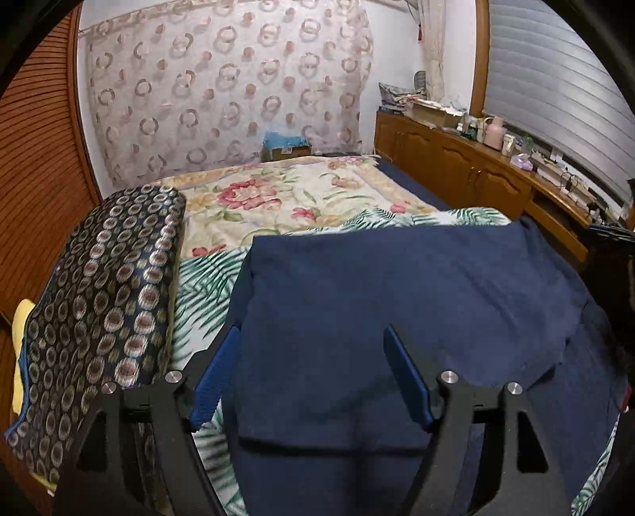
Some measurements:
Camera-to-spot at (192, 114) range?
Estimated at 1.33 m.
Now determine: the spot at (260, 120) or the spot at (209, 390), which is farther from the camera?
My answer is the spot at (260, 120).
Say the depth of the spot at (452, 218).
0.34 m, roughly.
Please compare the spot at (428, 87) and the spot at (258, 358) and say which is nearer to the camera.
The closer one is the spot at (258, 358).
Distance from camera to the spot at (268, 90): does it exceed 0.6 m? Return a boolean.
true
